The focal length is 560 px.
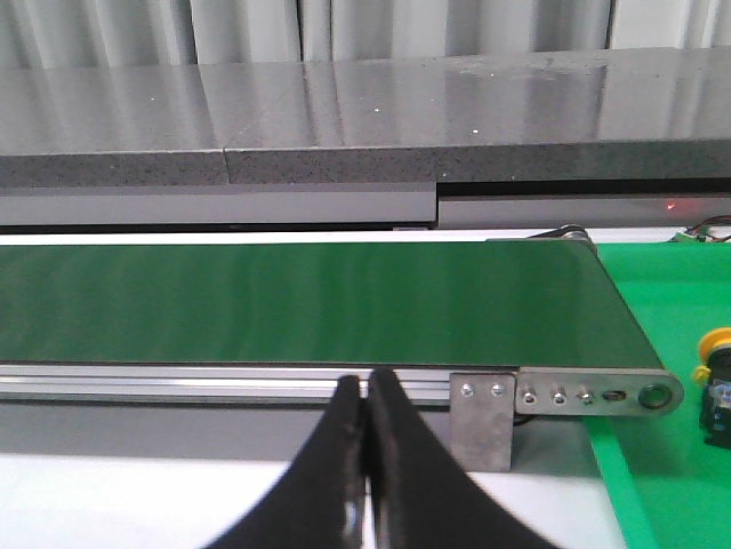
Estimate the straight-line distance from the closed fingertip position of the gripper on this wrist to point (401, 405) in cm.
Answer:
2.2

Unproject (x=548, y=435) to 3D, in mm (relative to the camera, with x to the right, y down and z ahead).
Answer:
(115, 107, 347)

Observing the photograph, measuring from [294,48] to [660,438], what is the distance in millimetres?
1039

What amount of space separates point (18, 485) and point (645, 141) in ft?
1.90

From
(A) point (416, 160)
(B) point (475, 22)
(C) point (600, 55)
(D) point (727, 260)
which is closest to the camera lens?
(D) point (727, 260)

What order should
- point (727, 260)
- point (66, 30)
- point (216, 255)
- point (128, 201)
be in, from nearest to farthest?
point (216, 255) < point (727, 260) < point (128, 201) < point (66, 30)

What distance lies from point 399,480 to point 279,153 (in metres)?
0.54

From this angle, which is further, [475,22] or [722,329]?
[475,22]

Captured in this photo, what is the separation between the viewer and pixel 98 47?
1.20m

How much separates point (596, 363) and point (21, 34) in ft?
4.39

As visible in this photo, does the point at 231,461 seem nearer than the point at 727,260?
Yes

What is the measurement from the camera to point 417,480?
7.4cm

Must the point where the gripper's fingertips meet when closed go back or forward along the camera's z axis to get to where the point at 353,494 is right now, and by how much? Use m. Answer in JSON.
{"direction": "back", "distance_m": 0.044}

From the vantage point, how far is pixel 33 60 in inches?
47.87

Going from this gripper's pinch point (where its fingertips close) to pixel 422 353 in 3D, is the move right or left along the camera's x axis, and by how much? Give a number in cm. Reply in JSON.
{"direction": "right", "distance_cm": 3.0}

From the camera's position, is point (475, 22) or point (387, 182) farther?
point (475, 22)

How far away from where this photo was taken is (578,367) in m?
0.29

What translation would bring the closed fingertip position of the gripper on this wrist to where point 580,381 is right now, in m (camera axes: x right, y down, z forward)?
(0.109, 0.030, 0.173)

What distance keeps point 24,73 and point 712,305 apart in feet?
3.91

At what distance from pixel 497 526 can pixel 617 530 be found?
0.901 ft

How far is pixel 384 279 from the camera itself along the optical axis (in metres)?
0.39

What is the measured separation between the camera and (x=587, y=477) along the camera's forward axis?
1.044 ft

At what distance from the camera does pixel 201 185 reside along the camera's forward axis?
0.62 metres

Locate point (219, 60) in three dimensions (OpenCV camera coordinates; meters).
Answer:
(-0.296, -0.419, 1.181)

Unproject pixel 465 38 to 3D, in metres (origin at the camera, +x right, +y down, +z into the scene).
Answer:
(0.203, -0.437, 1.110)

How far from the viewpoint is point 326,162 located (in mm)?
586

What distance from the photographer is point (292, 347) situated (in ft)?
1.06
